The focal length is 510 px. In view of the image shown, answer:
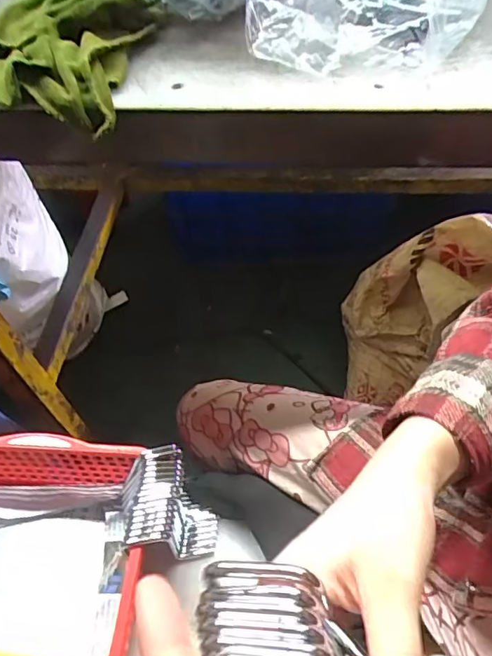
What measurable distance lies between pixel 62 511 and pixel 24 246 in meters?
0.507

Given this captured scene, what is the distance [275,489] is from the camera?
1.763 ft

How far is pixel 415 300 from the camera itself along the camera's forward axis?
1101 mm

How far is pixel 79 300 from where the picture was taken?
1.037 m

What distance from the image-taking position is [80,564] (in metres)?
0.543

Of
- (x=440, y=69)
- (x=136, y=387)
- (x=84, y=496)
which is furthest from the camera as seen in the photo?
(x=136, y=387)

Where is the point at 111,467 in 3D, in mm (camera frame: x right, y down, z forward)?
(-148, 155, 555)

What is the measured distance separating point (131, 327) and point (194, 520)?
0.942 meters

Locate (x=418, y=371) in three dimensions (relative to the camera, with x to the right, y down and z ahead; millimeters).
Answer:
(359, 92, 1047)

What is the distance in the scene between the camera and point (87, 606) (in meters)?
0.513

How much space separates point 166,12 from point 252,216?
839mm

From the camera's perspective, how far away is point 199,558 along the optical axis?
1.757ft

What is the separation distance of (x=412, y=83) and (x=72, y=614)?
584 millimetres

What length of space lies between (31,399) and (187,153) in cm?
61.5

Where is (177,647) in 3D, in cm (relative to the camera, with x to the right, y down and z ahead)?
(-1.9, 9.0, 13.8)

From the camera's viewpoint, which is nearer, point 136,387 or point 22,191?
point 22,191

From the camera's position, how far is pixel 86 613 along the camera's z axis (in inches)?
19.94

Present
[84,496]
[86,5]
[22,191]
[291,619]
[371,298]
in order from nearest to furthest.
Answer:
[291,619]
[86,5]
[84,496]
[22,191]
[371,298]

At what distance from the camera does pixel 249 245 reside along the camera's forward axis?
144.2 centimetres

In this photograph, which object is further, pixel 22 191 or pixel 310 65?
pixel 22 191

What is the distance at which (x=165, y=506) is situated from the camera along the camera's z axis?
487 millimetres

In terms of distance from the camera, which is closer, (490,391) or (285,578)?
(285,578)

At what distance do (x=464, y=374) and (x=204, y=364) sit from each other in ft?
3.850
